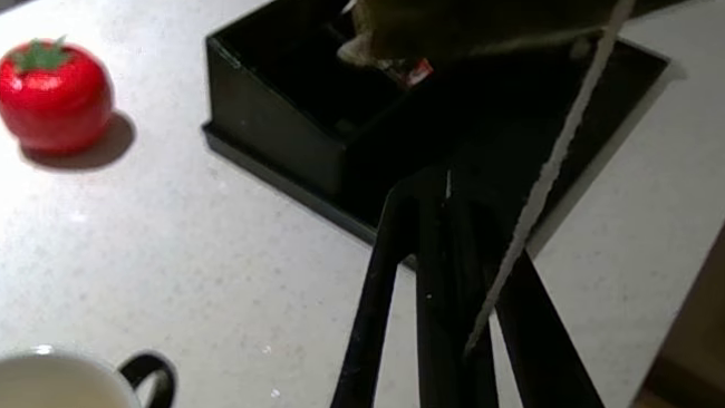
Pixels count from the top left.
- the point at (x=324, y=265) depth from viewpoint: 48 centimetres
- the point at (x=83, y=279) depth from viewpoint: 45 centimetres
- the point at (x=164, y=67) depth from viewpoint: 61 centimetres
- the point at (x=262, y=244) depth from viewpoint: 48 centimetres
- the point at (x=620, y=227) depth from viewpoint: 52 centimetres
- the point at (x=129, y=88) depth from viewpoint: 58 centimetres
